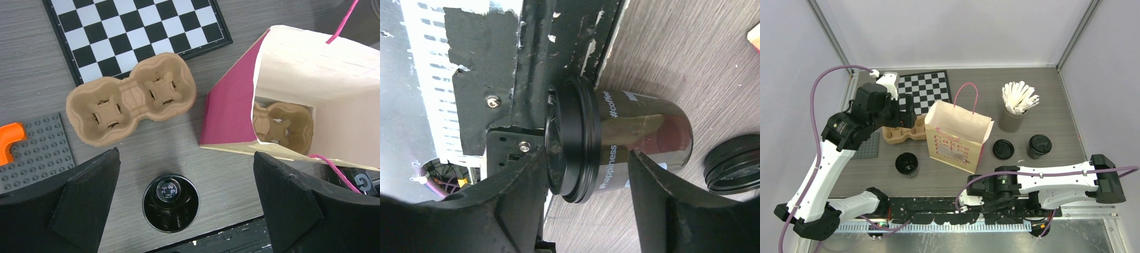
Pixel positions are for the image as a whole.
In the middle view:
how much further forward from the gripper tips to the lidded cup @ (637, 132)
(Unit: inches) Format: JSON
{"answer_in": 0.5}
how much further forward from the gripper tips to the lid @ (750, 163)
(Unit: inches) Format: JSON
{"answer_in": 1.8}
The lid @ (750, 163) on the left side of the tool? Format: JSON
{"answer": false}
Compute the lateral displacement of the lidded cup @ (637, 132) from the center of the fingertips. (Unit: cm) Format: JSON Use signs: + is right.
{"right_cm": 3.2}
